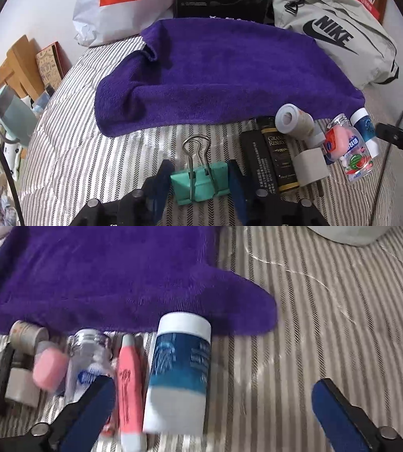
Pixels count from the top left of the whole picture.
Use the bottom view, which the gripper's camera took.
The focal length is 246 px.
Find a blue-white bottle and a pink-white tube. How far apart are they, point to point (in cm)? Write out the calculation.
Blue-white bottle: at (179, 378), depth ~ 13.2 cm
Pink-white tube: at (131, 394), depth ~ 15.1 cm
Gap in the image plane ~ 4.0 cm
Depth gap = 15.1 - 13.2 = 1.9 cm
Distance = sqrt(gap in the image plane**2 + depth gap**2) = sqrt(4.0**2 + 1.9**2) = 4.4 cm
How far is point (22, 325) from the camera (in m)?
0.173
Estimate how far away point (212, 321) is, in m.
0.167
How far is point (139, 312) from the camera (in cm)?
16.7
